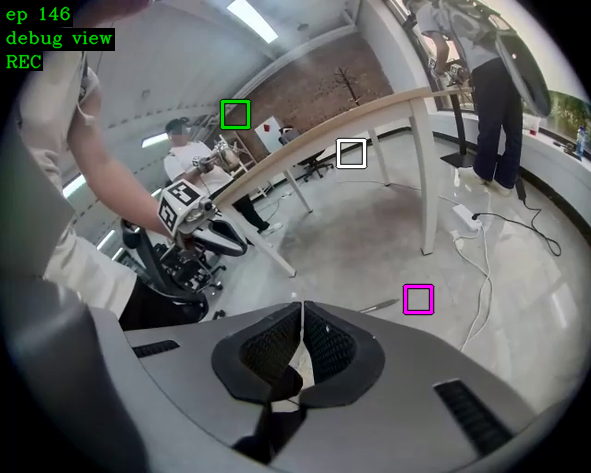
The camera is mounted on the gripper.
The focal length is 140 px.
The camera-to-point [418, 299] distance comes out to 0.50 m.
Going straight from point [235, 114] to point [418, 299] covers 4.42 m.
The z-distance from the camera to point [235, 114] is 2.60 m.
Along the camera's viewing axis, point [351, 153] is 2.60 m out.
